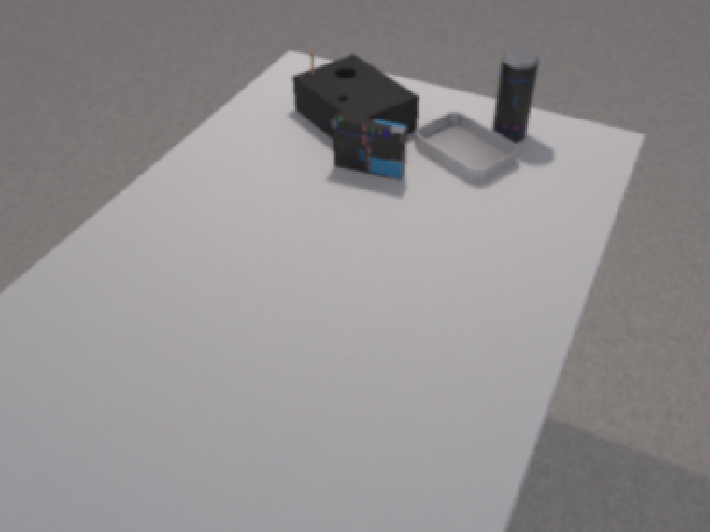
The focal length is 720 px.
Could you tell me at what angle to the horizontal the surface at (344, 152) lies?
~90°
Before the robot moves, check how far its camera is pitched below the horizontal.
~44°
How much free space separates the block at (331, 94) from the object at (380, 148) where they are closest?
~1.1 centimeters
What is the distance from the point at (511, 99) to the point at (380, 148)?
~20.8 centimeters
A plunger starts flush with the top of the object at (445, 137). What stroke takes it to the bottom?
~2.0 centimeters
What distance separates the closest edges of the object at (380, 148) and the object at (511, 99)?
~16.2 centimeters
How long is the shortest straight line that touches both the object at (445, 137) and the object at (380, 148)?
~5.3 centimeters
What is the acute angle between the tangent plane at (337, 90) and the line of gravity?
~89°
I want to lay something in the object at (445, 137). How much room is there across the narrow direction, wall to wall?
~8.9 centimeters
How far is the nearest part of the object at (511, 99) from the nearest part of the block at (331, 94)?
~11.4 centimeters
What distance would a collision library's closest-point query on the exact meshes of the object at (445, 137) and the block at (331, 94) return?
~2.0 centimeters
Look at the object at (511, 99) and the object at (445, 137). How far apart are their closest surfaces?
~1.0 centimeters
